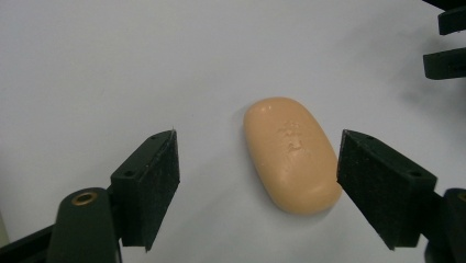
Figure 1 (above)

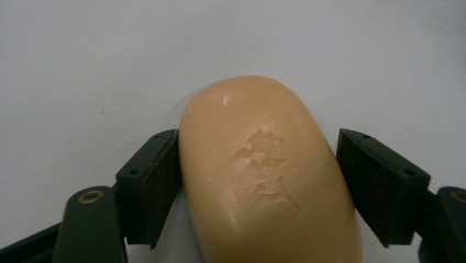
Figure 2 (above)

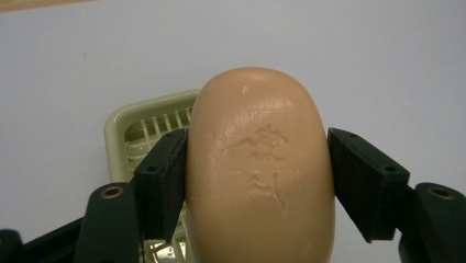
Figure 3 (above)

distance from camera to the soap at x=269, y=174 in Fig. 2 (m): 0.080
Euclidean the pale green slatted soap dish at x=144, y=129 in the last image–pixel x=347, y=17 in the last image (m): 0.290
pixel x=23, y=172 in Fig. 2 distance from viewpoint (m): 0.102
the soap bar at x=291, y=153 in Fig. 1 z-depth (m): 0.156
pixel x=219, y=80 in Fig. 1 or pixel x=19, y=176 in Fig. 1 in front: pixel x=19, y=176 in Fig. 1
